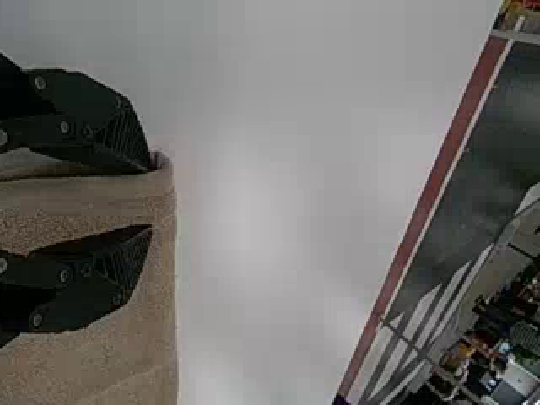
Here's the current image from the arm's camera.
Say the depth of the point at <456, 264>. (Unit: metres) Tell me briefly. The camera is separated from the point at <456, 264> by 4.663m.
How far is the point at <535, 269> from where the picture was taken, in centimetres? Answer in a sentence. The estimated depth of the point at <535, 269> from the camera is 775.3cm.
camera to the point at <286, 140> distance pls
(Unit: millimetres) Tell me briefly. The depth of the point at <286, 140> is 288mm.
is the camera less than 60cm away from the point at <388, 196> yes
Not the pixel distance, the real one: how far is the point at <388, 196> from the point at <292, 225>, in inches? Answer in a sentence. In the real scene, the point at <388, 196> and the point at <292, 225> are separated by 6.7in, point to point.
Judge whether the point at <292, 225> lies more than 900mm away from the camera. no
